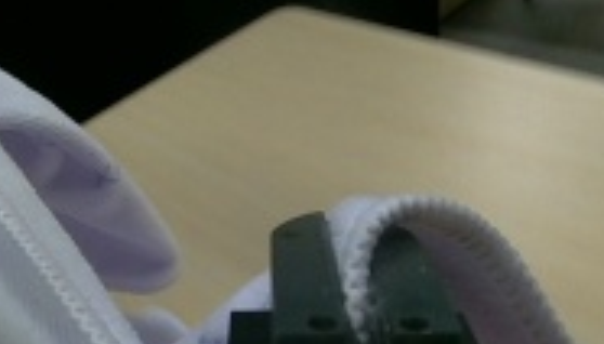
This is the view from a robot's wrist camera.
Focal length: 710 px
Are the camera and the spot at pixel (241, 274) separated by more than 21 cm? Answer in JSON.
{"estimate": true}

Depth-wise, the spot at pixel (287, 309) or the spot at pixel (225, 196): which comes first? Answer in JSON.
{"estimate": "spot at pixel (287, 309)"}

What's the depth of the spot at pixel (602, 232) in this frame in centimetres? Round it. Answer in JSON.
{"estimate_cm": 38}

